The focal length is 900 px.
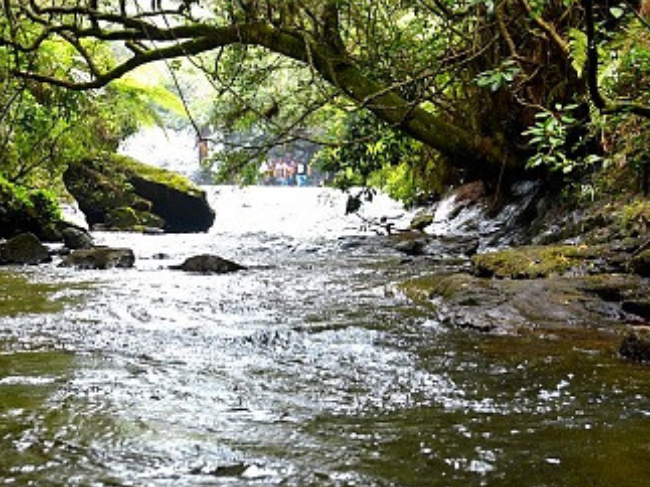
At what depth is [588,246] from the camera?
326 inches

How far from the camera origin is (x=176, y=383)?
3563 millimetres

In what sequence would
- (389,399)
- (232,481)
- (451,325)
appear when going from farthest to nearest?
(451,325) > (389,399) > (232,481)

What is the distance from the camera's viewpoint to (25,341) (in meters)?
4.34

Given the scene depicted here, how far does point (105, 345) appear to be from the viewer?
170 inches

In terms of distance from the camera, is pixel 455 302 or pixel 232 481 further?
pixel 455 302

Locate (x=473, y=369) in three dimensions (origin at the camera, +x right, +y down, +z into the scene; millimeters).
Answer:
(605, 527, 4098)

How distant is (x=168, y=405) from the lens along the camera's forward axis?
10.4 feet

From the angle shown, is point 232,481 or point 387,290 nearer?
point 232,481

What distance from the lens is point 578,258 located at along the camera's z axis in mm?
7651

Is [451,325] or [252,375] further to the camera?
[451,325]

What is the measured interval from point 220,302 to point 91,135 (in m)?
10.7

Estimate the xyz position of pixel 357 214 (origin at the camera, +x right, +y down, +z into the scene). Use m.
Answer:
(0.52, -0.54, 16.73)

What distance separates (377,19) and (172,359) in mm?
7799

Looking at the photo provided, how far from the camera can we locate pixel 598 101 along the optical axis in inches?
291

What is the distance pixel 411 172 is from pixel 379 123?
484cm

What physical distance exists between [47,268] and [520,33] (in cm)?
617

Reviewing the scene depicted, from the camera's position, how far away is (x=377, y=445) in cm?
283

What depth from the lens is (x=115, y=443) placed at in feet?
8.74

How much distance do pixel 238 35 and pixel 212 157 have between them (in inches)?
64.2

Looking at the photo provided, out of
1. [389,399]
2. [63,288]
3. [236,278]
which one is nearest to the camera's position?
[389,399]

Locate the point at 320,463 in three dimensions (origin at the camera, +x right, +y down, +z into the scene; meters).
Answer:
(-0.02, 0.61, 2.61)

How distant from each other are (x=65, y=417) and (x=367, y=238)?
403 inches
